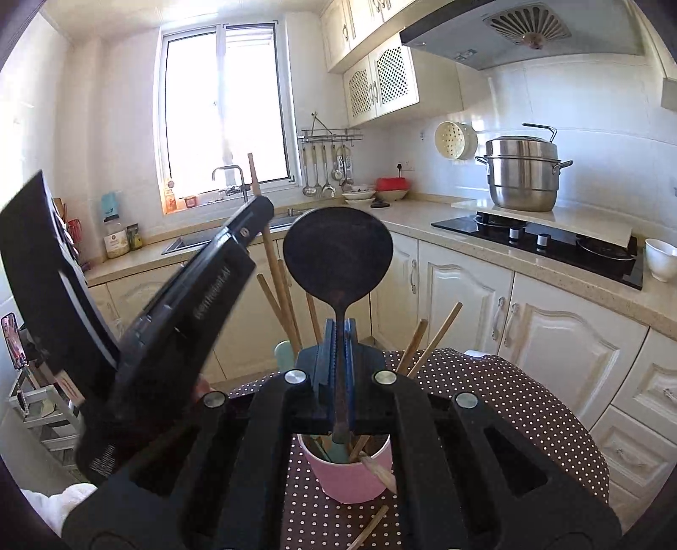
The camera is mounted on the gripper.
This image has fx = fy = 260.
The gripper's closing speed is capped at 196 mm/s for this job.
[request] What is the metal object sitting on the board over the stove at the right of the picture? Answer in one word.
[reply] Pot
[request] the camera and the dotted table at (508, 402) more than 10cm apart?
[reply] yes
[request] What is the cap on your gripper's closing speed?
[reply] 196 mm/s
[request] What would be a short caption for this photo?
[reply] Gripper holding a dark utensil in a kitchen
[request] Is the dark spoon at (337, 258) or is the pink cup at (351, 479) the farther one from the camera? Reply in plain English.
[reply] The pink cup is deeper.
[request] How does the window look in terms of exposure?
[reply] Overexposed, washed out to white
